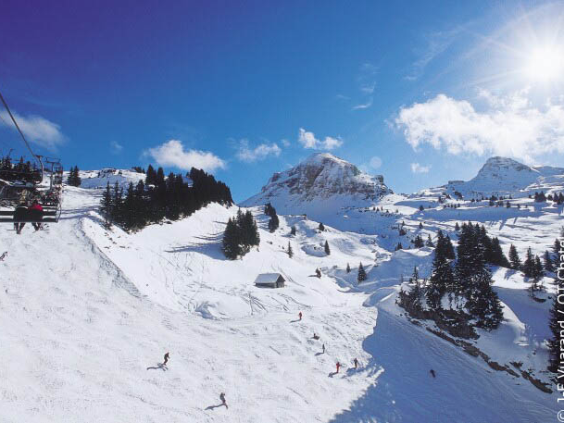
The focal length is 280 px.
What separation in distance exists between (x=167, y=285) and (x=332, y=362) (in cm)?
2662

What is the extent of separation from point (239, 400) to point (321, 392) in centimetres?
764

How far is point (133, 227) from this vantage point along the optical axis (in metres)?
57.7

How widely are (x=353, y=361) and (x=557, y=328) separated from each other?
21.7m

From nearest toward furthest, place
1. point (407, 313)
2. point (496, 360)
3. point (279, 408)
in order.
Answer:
point (279, 408) → point (496, 360) → point (407, 313)

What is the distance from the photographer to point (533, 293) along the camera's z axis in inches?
1878

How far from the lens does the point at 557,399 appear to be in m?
28.2

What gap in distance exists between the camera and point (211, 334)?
102ft

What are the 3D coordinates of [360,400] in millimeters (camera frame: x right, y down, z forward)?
(6933, 16747, 24535)

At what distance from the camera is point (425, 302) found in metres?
50.2

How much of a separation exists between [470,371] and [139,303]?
130 feet

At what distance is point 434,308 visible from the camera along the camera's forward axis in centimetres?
4694

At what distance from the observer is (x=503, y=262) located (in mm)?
72454

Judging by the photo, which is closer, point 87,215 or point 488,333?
point 488,333

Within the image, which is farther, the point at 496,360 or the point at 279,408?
the point at 496,360

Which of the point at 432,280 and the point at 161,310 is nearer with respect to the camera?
the point at 161,310

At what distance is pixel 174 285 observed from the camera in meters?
43.1

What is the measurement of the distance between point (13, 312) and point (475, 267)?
58875 mm

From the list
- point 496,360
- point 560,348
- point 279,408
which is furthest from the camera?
point 496,360

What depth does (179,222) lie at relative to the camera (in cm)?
7445

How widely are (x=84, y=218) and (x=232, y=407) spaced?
44.1 metres

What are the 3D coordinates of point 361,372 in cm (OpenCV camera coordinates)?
(835, 1701, 2922)

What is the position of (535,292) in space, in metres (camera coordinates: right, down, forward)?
(43.47, 13.87, 48.18)
